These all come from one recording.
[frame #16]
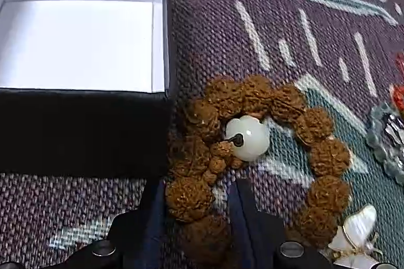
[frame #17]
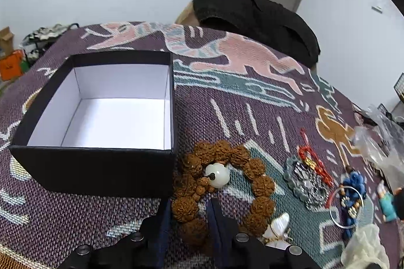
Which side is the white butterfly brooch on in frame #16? right
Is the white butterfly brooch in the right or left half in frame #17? right
